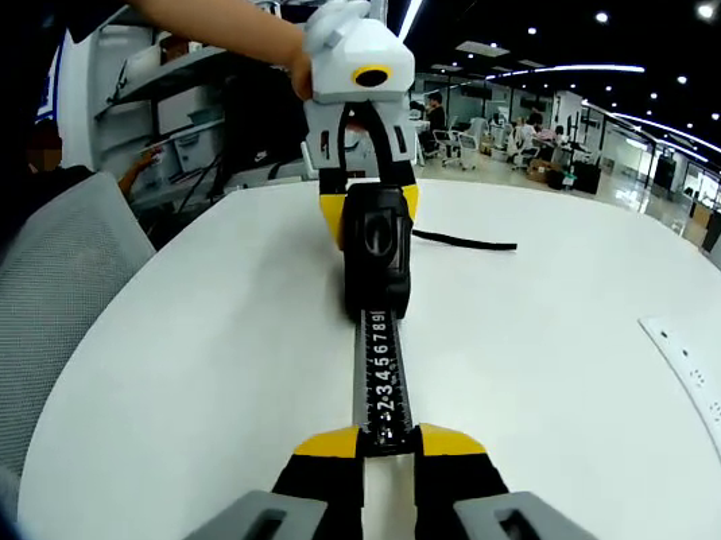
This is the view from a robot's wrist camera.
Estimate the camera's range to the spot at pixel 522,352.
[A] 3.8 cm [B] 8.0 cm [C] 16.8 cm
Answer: C
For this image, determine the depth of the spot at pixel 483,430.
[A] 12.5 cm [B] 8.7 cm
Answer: A
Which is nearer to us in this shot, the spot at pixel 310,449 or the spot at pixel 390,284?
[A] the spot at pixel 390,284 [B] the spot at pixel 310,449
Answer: B
